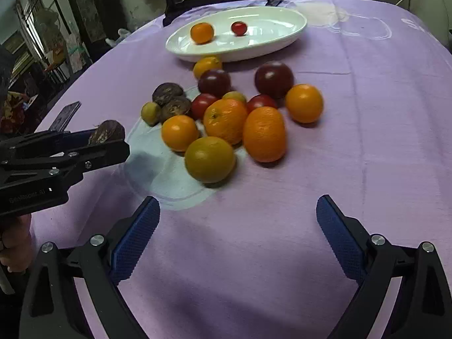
Prompt: For a 6.6 cm opening, is the yellow fruit at [208, 158] narrow enough? Yes or no?
Response: yes

Prompt: How wide is the large orange at [264, 130] from the gripper's point of view? Roughly is fine.
Response: about 3 cm

Prompt: For the white oval plate and the red tomato at [203, 101], which is farther from the camera?
Response: the white oval plate

Prompt: From this vantage point, how far off is the large orange at [264, 130]? Roughly is fine.
Response: about 15 cm

Prompt: From this vantage point, how far off is the yellow fruit at [208, 158]? Roughly is fine.
Response: about 15 cm

